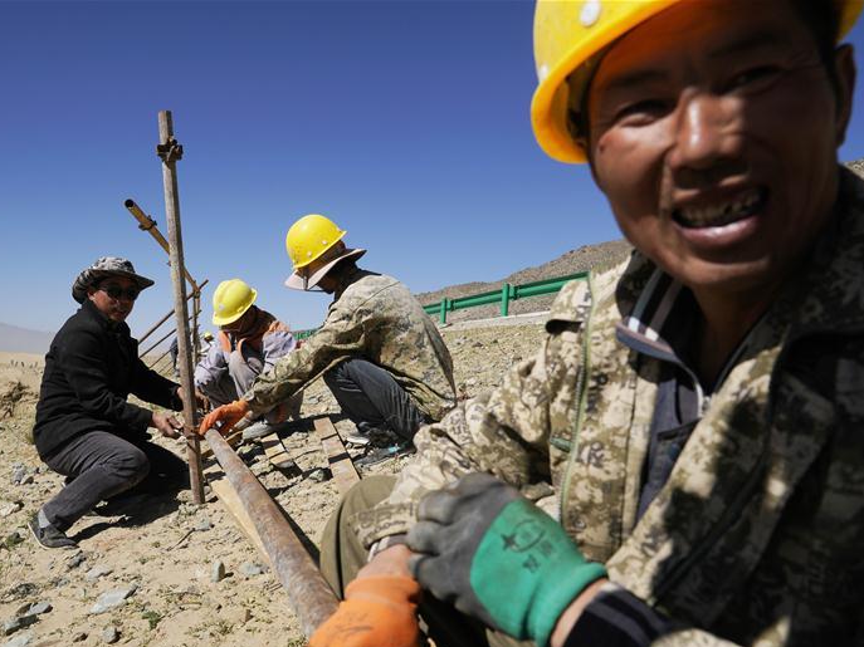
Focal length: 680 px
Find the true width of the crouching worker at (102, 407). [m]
0.55
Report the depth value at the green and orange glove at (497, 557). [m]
0.90
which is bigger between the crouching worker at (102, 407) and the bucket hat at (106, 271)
crouching worker
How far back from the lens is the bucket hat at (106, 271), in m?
2.65
